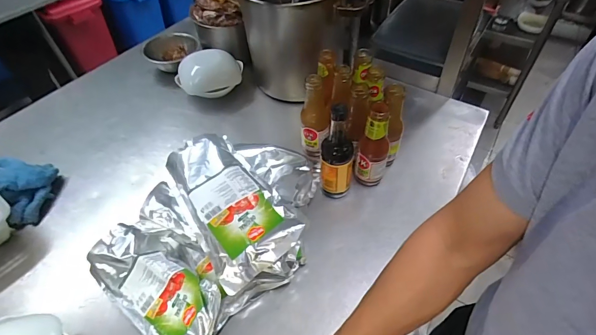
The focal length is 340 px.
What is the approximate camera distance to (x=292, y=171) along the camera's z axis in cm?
59.2

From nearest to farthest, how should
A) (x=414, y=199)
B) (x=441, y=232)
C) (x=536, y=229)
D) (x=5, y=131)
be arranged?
1. (x=536, y=229)
2. (x=441, y=232)
3. (x=414, y=199)
4. (x=5, y=131)

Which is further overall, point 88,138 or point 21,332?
point 88,138

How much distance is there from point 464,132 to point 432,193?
0.695 ft

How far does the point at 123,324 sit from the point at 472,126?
80.8 cm

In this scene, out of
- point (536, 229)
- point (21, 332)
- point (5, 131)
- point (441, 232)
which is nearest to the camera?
point (536, 229)

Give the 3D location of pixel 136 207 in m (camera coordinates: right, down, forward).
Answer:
(-0.311, 0.077, 0.681)

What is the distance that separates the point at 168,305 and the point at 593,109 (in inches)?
21.73

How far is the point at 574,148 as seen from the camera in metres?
0.242

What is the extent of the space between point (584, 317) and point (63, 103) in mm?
1023

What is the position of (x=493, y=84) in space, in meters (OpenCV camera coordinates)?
(1.111, -0.474, 1.862)

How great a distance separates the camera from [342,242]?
0.622m

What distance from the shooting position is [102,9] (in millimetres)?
1793

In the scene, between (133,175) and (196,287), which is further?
(133,175)

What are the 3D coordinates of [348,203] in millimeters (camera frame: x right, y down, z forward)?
(101, 70, 669)

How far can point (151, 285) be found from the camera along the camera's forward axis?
0.535 meters

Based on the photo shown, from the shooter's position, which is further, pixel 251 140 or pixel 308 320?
pixel 251 140

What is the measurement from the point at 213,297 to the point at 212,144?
24.6cm

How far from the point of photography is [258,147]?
65.0 centimetres

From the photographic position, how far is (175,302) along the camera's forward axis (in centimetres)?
52.2

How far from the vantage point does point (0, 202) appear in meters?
0.612

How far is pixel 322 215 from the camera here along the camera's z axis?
664 mm

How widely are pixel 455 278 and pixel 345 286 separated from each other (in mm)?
219
